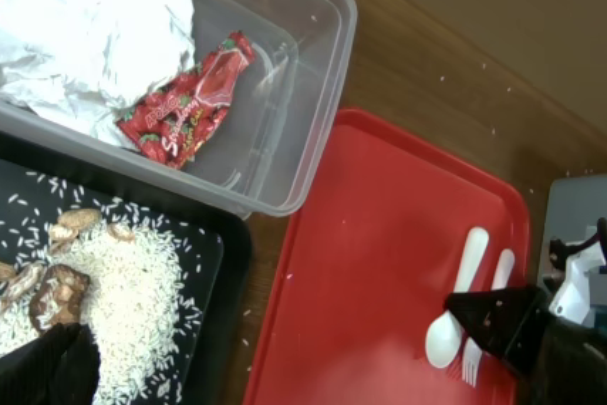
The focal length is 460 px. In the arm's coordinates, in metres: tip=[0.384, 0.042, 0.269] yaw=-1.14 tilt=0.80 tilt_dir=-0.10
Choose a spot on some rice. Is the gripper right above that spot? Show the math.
Rice: at (125, 282)
Spot straight below the gripper: (139, 299)
Gap right in the image ~ -0.010 m
Gap up in the image ~ 0.012 m
Image right, in the arm's axes = (cos(yaw), sin(yaw)) = (cos(-1.14), sin(-1.14)) = (0.418, -0.909)
Image up, in the arm's axes = (-sin(yaw), cos(yaw)) = (0.909, 0.418)
Move = gap right * image right + gap up * image up = -0.010 * (0.418, -0.909) + 0.012 * (0.909, 0.418) = (0.007, 0.014) m
Target = tip + move = (0.384, 0.042) + (0.007, 0.014) = (0.391, 0.056) m
Length of the move = sqrt(0.007**2 + 0.014**2) = 0.016 m
Lined up (within 0.02 m)? 0.016 < 0.02, so yes
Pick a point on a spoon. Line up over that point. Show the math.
Spoon: at (444, 341)
Spot straight below the gripper: (139, 299)
Gap right in the image ~ 0.286 m
Gap up in the image ~ -0.041 m
Image right, in the arm's axes = (cos(yaw), sin(yaw)) = (cos(-1.14), sin(-1.14)) = (0.418, -0.909)
Image up, in the arm's axes = (-sin(yaw), cos(yaw)) = (0.909, 0.418)
Move = gap right * image right + gap up * image up = 0.286 * (0.418, -0.909) + (-0.041) * (0.909, 0.418) = (0.082, -0.277) m
Target = tip + move = (0.384, 0.042) + (0.082, -0.277) = (0.466, -0.235) m
Length of the move = sqrt(0.082**2 + (-0.277)**2) = 0.289 m
Lined up already (within 0.02 m)? 0.289 >= 0.02, so no
